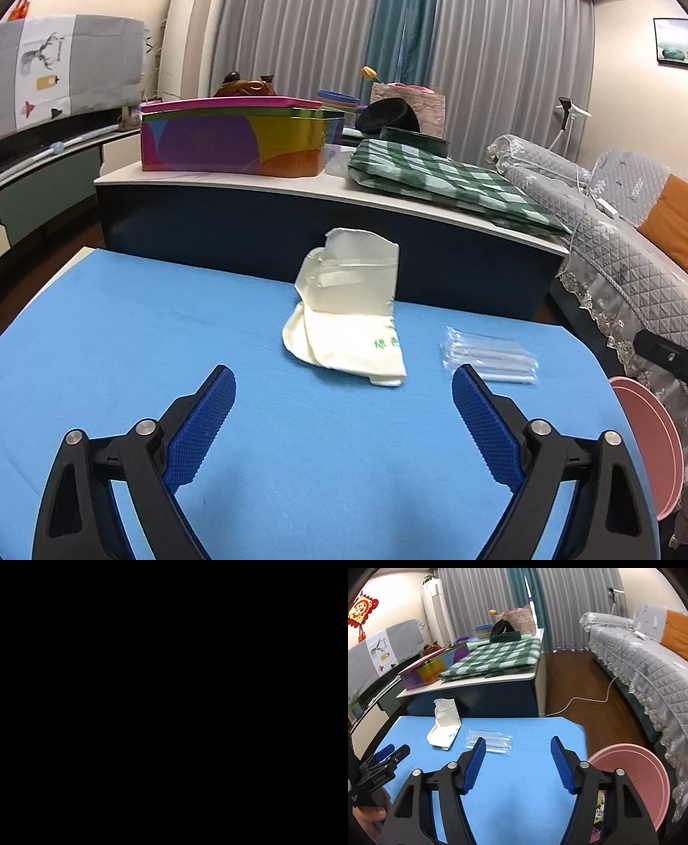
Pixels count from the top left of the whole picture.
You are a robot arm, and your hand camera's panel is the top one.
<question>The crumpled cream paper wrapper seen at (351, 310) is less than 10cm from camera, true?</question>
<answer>no</answer>
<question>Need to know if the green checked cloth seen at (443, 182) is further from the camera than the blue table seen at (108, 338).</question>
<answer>yes</answer>
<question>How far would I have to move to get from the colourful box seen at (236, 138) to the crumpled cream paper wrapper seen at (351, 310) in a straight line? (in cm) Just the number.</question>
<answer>21.0</answer>
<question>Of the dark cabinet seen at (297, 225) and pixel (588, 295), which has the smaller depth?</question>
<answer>dark cabinet seen at (297, 225)</answer>
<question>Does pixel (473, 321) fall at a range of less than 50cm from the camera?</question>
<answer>yes</answer>
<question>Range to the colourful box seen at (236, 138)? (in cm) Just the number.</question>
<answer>25.9</answer>
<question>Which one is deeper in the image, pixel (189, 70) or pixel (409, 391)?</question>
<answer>pixel (189, 70)</answer>
